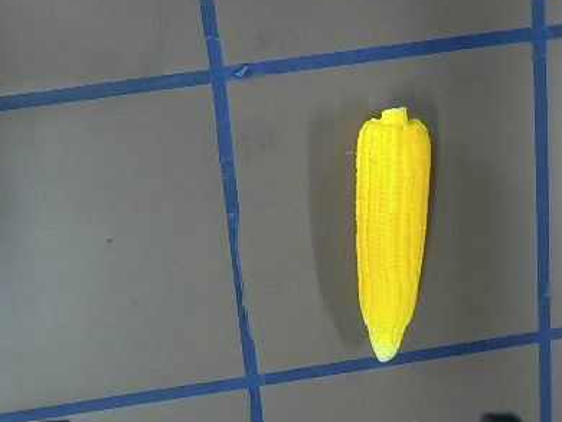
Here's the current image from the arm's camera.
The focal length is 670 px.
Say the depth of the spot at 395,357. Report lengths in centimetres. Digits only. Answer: 54.2
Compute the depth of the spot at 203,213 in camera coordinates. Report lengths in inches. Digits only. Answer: 19.3
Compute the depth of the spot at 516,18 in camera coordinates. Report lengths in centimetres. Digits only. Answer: 49.6
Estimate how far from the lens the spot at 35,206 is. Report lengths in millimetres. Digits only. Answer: 468
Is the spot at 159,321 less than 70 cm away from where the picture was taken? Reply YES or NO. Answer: YES
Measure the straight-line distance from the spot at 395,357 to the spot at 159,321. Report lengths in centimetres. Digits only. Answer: 18.9
